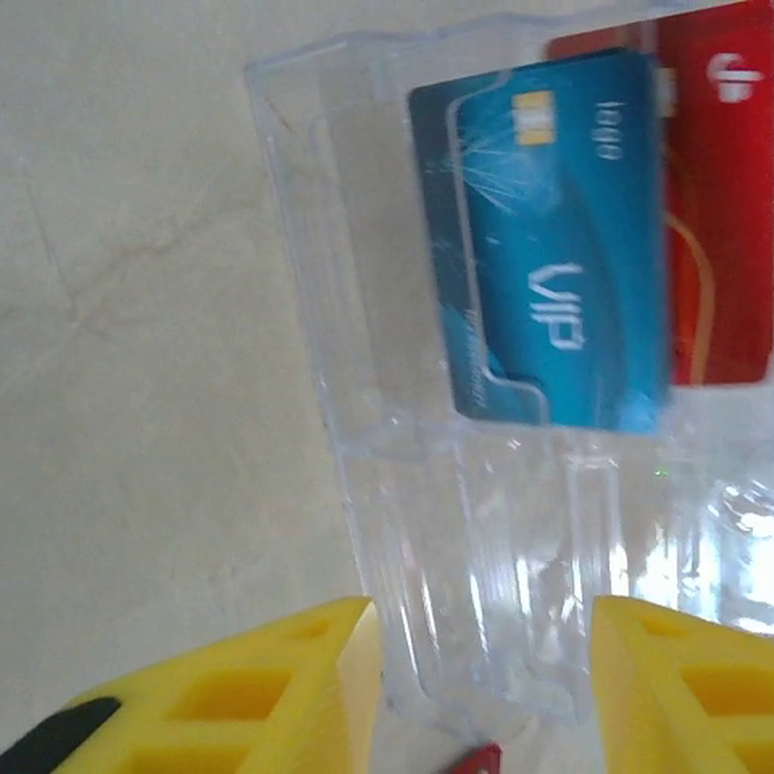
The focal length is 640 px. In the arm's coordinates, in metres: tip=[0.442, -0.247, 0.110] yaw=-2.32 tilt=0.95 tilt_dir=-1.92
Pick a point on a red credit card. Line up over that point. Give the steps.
Red credit card: at (719, 57)
Where the gripper would land: (181, 510)
Error right in the image ≈ 0.082 m
Error up in the image ≈ 0.102 m
Image right, in the arm's axes = (cos(yaw), sin(yaw)) = (cos(-2.32), sin(-2.32)) = (-0.681, -0.732)
Image up, in the arm's axes = (-sin(yaw), cos(yaw)) = (0.732, -0.681)
Move = error right × image right + error up × image up = 0.082 × (-0.681, -0.732) + 0.102 × (0.732, -0.681) = (0.019, -0.129) m
Goal = tip + move = (0.442, -0.247) + (0.019, -0.129) = (0.461, -0.376) m
Length of the move = √(0.019² + (-0.129)²) = 0.130 m
Lined up before moving (within 0.02 m)? 0.130 ≥ 0.02, so no
